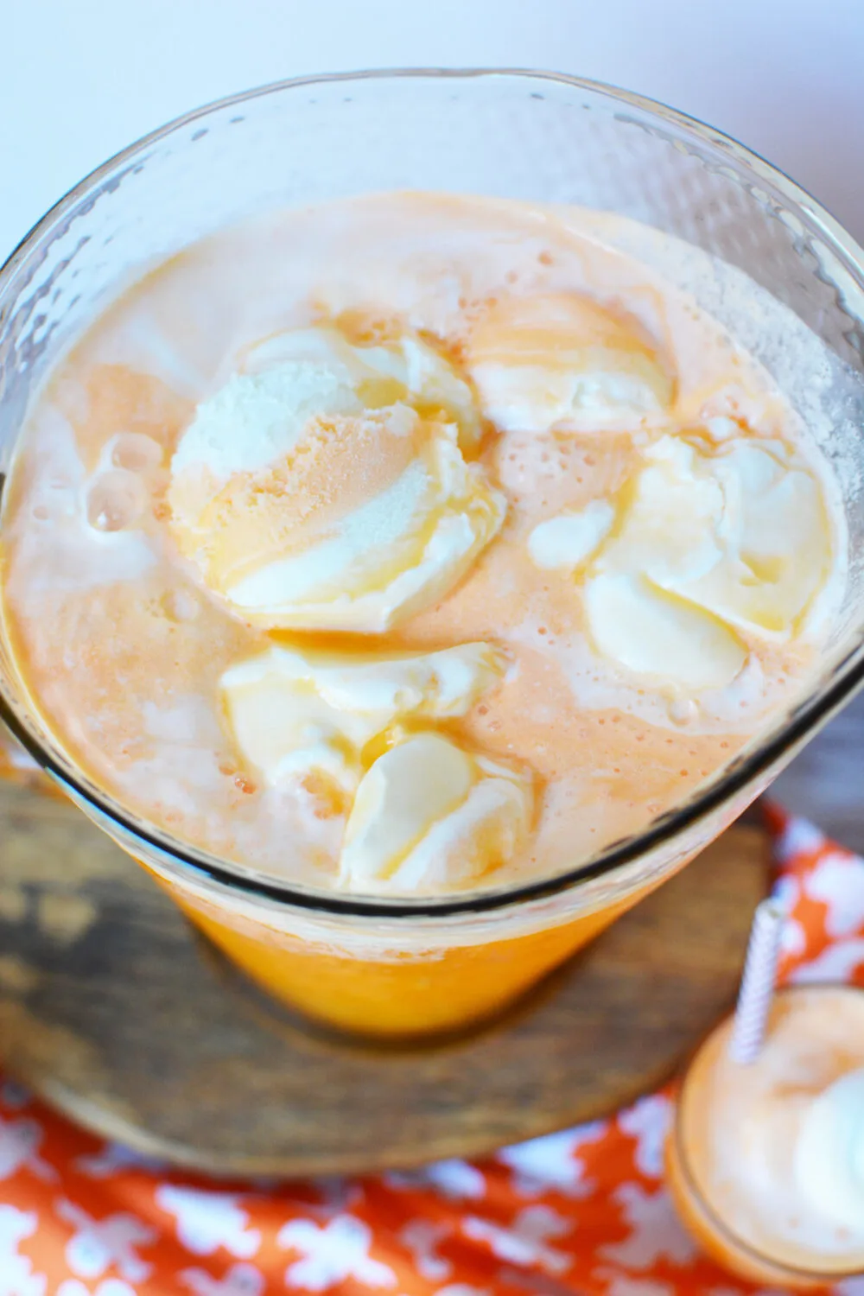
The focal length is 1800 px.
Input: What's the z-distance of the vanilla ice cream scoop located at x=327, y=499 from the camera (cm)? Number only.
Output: 40.2
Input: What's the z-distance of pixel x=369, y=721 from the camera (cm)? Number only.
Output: 39.5
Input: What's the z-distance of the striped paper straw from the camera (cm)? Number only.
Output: 48.8
